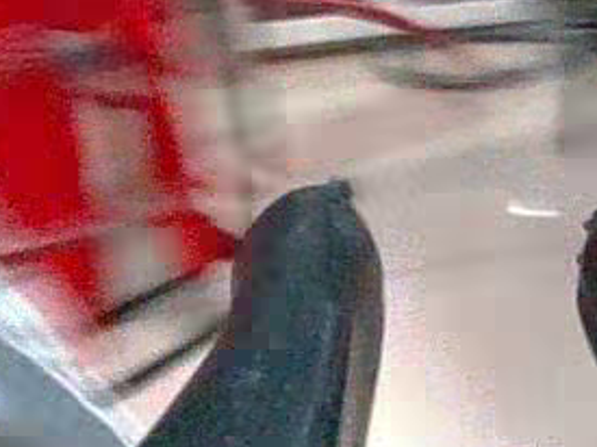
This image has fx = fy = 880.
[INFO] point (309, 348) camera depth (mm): 69
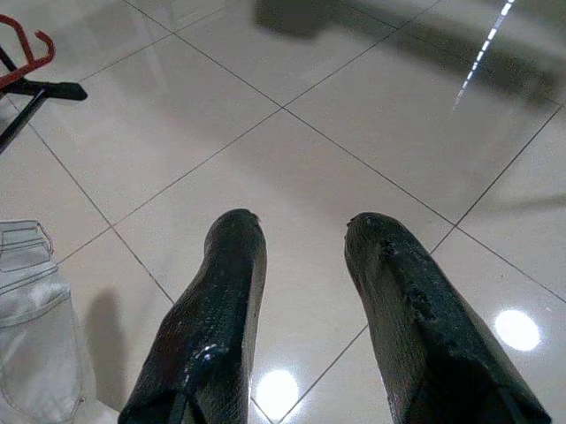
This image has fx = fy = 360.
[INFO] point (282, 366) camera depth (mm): 681
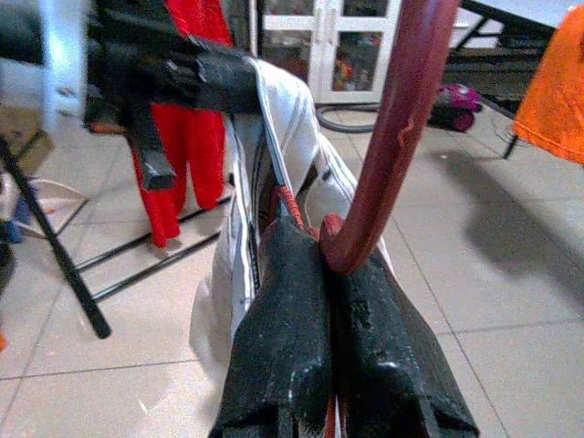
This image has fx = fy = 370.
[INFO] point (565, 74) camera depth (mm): 762
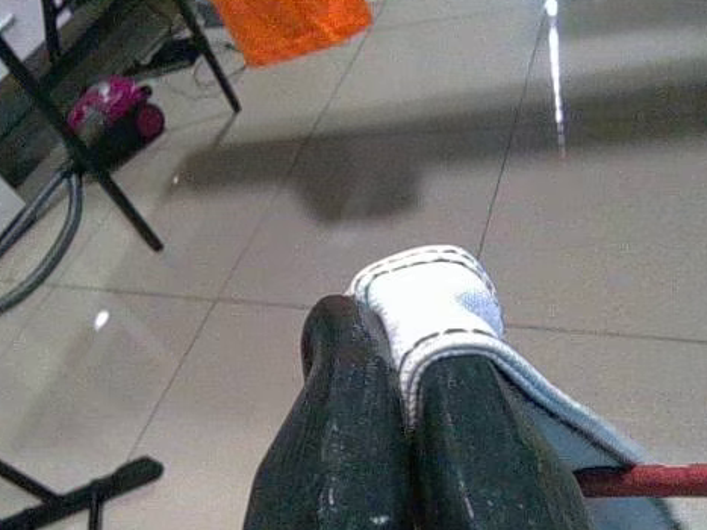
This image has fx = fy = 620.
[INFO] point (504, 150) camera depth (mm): 1299
